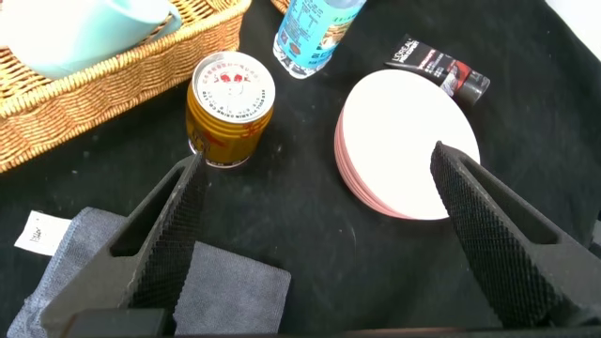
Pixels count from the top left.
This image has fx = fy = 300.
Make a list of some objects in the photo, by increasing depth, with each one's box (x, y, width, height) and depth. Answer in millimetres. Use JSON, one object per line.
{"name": "wicker basket", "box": [0, 0, 252, 173], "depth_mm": 209}
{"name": "light blue mug", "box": [3, 0, 178, 79], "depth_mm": 209}
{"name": "gray cloth", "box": [8, 207, 117, 131], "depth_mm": 210}
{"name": "gold beverage can", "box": [186, 52, 89, 116], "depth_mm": 215}
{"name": "gray cloth", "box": [174, 242, 117, 93], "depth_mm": 233}
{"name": "plastic water bottle", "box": [273, 0, 93, 79], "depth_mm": 293}

